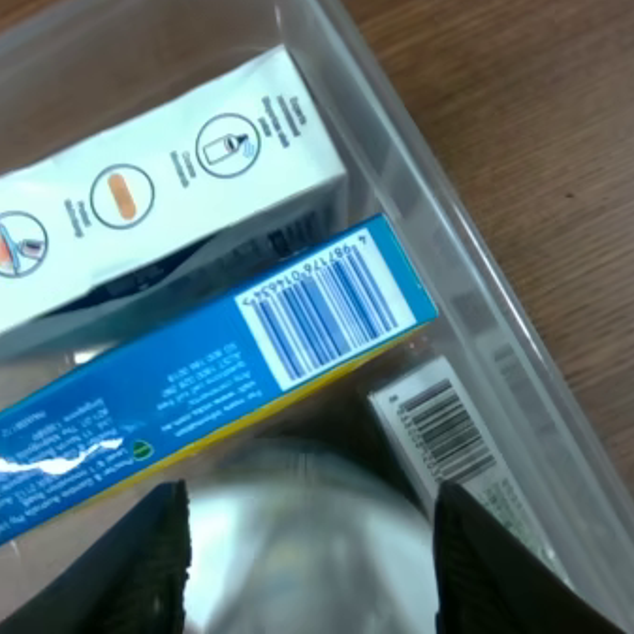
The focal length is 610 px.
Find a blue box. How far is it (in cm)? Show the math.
Pixel: (174, 390)
Edge pixels: (160, 327), (216, 440)
Span in the image = √((216 - 160)² + (440 - 327)²) = 126 px
Real span ≈ 2.7 cm
Depth = focal length · real span / span in the image = 610 · 2.7 / 126 = 13.1 cm
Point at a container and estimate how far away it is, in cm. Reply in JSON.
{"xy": [140, 38], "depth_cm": 22.7}
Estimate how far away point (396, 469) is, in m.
0.164
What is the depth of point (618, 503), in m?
0.208
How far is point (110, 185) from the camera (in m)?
0.136
